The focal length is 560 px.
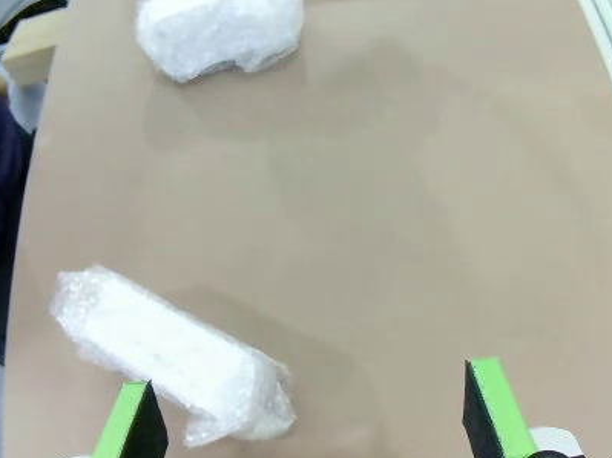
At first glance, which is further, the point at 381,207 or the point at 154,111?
the point at 154,111

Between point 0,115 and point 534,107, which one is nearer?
point 534,107

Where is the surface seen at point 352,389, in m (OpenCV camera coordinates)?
(0.035, 0.123, 0.414)

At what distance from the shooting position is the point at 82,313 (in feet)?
1.24

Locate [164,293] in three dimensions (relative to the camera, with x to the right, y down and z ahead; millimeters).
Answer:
(-119, 54, 459)

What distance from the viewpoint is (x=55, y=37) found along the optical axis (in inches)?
59.75

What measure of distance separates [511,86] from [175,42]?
1.047 ft

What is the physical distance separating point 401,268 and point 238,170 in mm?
169

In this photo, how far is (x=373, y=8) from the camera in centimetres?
55.0

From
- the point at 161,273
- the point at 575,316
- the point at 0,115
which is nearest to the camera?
the point at 575,316

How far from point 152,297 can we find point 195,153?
17.1cm

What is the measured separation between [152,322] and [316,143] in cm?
22.2

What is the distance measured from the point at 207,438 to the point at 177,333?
0.249ft

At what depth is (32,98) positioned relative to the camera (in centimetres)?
162.2

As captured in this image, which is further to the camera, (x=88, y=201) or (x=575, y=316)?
(x=88, y=201)

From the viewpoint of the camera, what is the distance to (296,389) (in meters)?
0.42

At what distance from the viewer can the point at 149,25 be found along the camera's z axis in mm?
472

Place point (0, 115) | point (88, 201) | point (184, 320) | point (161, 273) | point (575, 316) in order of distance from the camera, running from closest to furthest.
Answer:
point (184, 320), point (575, 316), point (161, 273), point (88, 201), point (0, 115)

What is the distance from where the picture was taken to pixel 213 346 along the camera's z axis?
0.36 meters

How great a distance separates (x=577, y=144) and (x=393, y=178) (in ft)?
0.58

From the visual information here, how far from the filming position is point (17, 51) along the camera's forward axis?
152.4 centimetres

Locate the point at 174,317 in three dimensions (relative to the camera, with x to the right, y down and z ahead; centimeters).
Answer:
(-9.1, 6.1, 37.2)

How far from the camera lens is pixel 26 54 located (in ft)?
4.95
